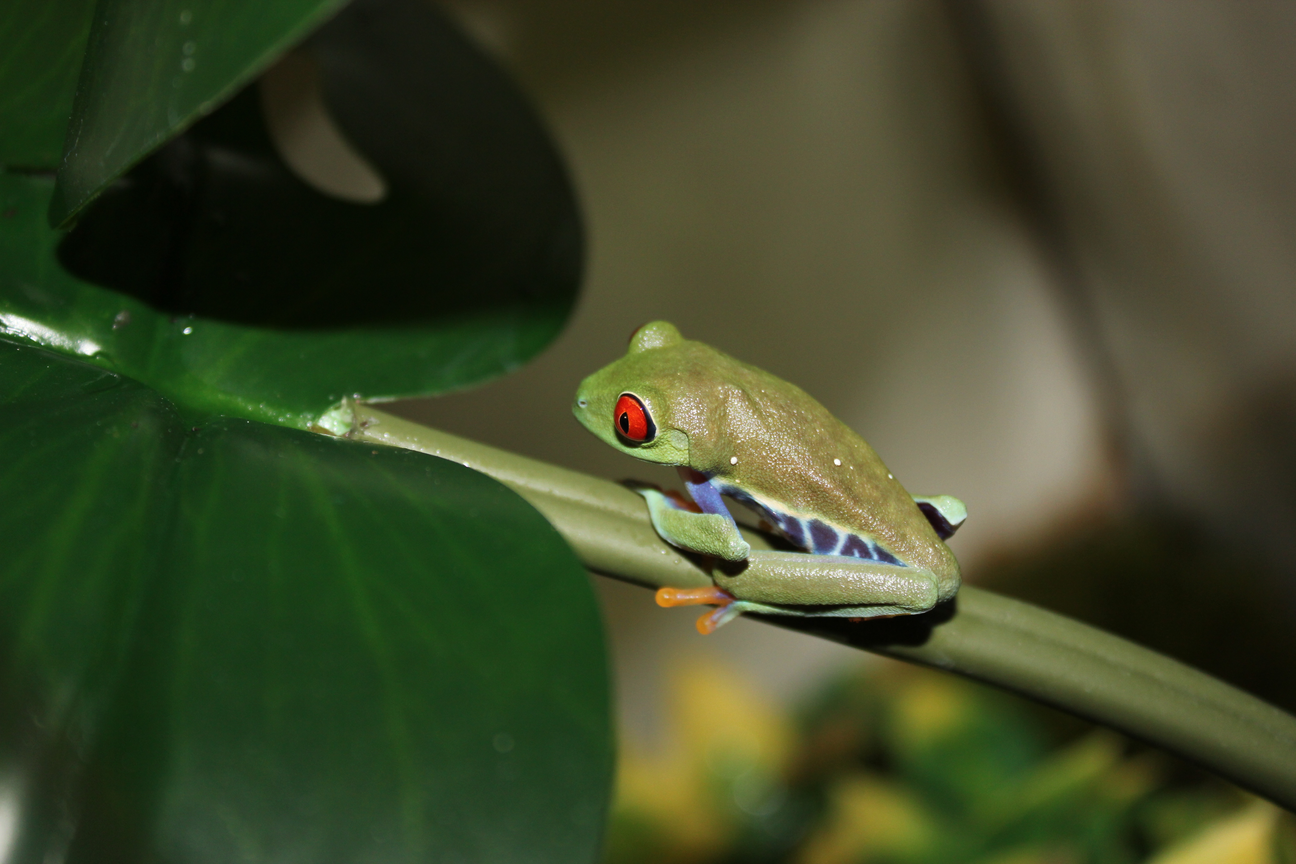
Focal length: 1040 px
<question>I'd like to know which is nearer the camera: the red eyed tree frog or point x=0, y=500. Tell me briefly.</question>
<answer>Should be point x=0, y=500.</answer>
<question>how far between the red eyed tree frog @ x=771, y=481 and point x=166, y=590
No need to be exact. Answer in a sentence.</question>
<answer>It's about 7 centimetres.</answer>
<question>Need depth of point x=229, y=56 from the camera. No need to be exact. Tell me briefly.</question>
<answer>Approximately 7 centimetres.</answer>
<question>depth from camera for point x=89, y=628
No need to be exact. Tell me briefly.</question>
<answer>About 7 centimetres from the camera.</answer>
<question>Find the distance between point x=166, y=590 and the camera. No need to be exact. Tell me briefly.</question>
<answer>Somewhere near 8 centimetres.</answer>
